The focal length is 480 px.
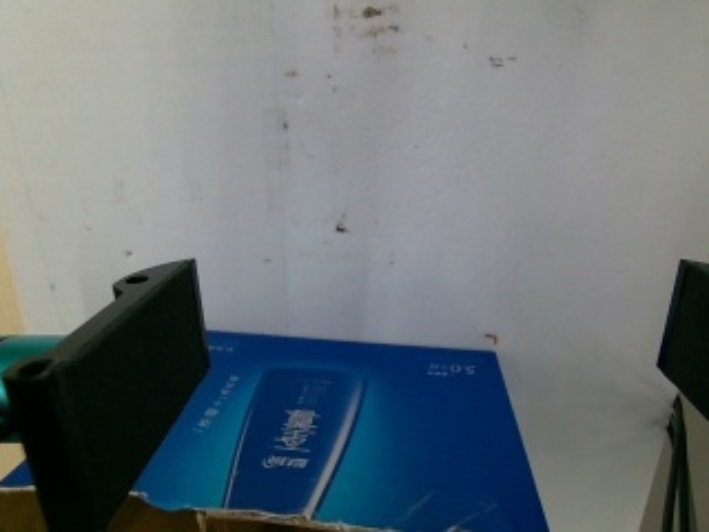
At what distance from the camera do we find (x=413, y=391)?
0.299 m

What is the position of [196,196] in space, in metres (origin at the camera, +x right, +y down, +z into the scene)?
(-0.107, -0.048, 0.336)

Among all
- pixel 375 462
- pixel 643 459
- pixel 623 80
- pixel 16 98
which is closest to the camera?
pixel 375 462

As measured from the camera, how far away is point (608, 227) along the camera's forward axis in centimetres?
31.2

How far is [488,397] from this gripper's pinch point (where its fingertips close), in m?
0.207

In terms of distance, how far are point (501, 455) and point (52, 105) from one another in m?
0.351

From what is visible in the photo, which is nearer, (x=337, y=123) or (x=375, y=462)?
(x=375, y=462)

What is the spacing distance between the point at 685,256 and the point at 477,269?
143 mm

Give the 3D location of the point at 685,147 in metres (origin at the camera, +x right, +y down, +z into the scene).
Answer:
(0.211, -0.076, 0.290)

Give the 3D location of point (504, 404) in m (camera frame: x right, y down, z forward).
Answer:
(0.092, 0.085, 0.288)

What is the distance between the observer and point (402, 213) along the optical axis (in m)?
0.324

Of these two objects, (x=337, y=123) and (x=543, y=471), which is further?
(x=543, y=471)

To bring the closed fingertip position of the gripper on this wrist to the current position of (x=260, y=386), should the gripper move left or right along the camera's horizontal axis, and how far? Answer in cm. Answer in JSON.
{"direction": "left", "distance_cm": 7.6}

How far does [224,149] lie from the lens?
323mm

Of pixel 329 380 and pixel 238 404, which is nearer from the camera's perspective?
pixel 238 404

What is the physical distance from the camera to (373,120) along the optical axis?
30.6 cm

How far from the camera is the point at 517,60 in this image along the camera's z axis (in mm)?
285

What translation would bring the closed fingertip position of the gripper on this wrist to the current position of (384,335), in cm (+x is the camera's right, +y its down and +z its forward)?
(0.5, 4.4, 24.4)

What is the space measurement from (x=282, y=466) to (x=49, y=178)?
0.258 meters

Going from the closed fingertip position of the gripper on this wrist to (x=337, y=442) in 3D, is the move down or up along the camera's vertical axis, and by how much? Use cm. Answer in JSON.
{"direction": "down", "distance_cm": 8.5}

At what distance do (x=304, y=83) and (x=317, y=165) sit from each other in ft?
0.168

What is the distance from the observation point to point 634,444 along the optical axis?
366 mm

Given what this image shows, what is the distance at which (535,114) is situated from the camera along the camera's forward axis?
0.294 meters

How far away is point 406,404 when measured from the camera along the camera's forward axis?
0.287 m

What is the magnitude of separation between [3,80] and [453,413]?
13.94 inches

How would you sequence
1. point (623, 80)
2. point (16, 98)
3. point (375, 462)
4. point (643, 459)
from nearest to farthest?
point (375, 462)
point (623, 80)
point (16, 98)
point (643, 459)

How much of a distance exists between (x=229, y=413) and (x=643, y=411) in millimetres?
306
